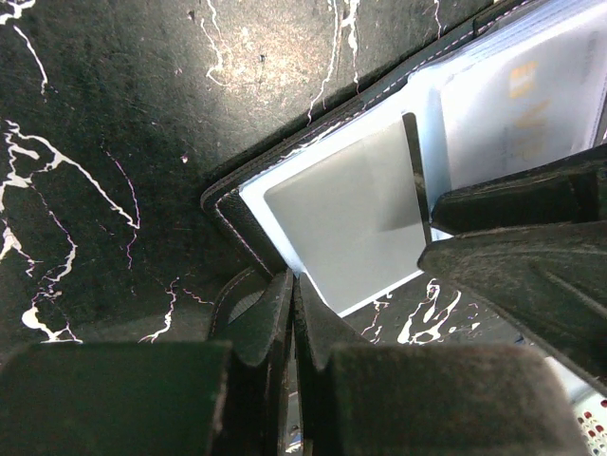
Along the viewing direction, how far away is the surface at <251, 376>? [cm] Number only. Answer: 4.4
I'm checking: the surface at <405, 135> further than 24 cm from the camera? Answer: No
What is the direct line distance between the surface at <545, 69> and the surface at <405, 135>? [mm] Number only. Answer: 52
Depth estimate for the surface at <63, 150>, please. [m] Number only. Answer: 0.092
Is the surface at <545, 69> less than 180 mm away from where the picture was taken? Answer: Yes
